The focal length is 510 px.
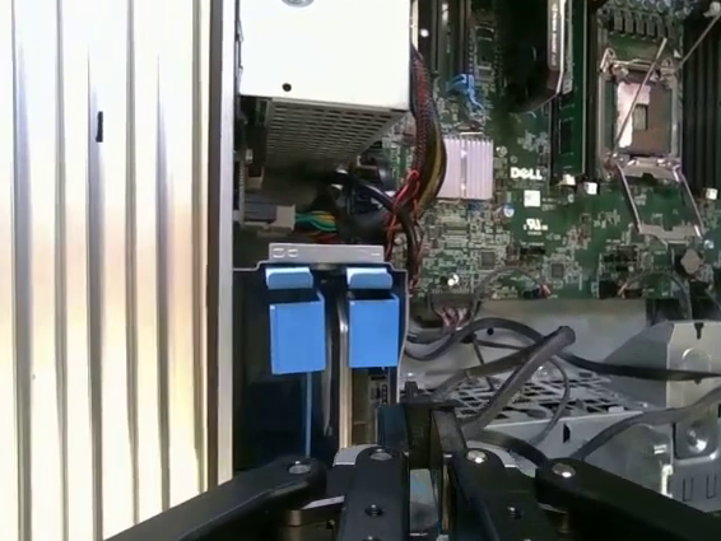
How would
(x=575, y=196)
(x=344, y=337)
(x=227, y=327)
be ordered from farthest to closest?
(x=575, y=196) > (x=344, y=337) > (x=227, y=327)

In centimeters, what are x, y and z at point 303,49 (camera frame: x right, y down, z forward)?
(-2.0, -7.9, 17.9)

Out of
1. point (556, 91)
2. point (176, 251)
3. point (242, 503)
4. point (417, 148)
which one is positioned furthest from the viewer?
point (176, 251)

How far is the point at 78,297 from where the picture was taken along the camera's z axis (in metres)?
0.312

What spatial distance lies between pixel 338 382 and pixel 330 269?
1.81 inches

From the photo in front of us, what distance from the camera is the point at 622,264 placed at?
0.388m

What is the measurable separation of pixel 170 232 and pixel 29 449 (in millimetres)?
154

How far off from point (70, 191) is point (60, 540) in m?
0.212

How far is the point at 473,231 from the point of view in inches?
13.89

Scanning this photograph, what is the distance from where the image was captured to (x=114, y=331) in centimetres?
31.8

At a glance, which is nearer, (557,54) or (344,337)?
(344,337)

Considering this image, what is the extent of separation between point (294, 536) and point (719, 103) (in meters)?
0.477

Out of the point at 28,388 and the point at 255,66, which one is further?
the point at 28,388

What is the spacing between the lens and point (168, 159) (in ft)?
1.071

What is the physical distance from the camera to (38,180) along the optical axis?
30.6cm

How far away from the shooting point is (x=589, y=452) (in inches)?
10.58

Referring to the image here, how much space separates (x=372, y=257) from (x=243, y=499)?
0.114 m

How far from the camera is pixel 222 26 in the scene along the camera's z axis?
166mm

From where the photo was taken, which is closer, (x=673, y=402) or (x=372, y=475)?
(x=372, y=475)

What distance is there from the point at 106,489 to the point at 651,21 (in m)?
0.516

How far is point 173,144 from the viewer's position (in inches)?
12.88

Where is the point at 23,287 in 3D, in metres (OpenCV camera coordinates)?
(-0.201, 0.010, 0.304)

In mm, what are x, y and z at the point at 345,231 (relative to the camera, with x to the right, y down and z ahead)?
(-8, -21, 274)
